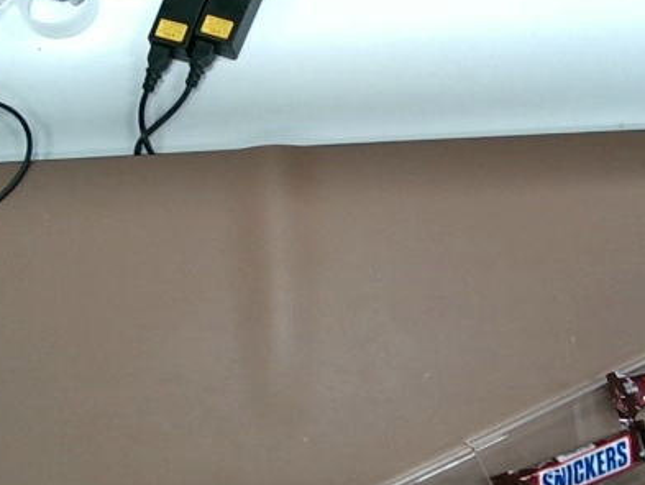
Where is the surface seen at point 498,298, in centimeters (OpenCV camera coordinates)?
(16.5, 5.3, 61.0)

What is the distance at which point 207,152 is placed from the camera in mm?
679

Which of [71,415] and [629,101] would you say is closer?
[71,415]

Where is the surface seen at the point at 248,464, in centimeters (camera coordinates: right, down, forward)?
(-6.5, 19.5, 56.3)

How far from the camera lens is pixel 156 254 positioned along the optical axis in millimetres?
629

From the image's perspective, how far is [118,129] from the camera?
0.675m

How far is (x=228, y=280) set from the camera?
0.619 m

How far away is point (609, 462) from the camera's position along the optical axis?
1.690ft

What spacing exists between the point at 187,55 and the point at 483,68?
30.0cm

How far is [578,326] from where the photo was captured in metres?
0.597

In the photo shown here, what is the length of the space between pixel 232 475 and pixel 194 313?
151mm

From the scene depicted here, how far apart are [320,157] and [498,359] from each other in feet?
0.878

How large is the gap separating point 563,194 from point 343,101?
24.2cm

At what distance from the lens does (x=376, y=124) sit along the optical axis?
684mm

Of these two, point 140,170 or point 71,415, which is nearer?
point 71,415

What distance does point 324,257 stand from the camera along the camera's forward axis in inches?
24.70

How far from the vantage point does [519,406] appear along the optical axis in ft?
1.887

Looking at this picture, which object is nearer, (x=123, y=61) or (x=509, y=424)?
(x=509, y=424)

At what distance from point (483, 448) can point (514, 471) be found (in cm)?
3.2

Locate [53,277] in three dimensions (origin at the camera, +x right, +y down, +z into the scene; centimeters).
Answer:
(-25.6, 3.3, 62.3)

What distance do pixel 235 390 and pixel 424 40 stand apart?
1.317 feet
